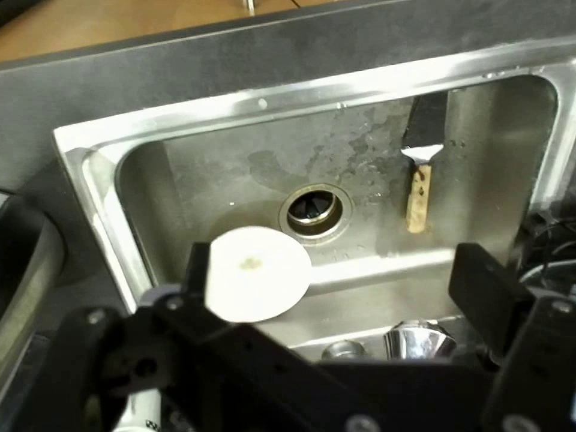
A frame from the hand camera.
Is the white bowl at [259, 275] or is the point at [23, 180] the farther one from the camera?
the white bowl at [259, 275]
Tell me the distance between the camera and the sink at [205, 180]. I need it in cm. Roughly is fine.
60 cm
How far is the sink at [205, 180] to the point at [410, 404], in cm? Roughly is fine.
54 cm
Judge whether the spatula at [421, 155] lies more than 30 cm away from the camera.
yes
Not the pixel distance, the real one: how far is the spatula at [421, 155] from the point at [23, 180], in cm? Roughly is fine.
50 cm
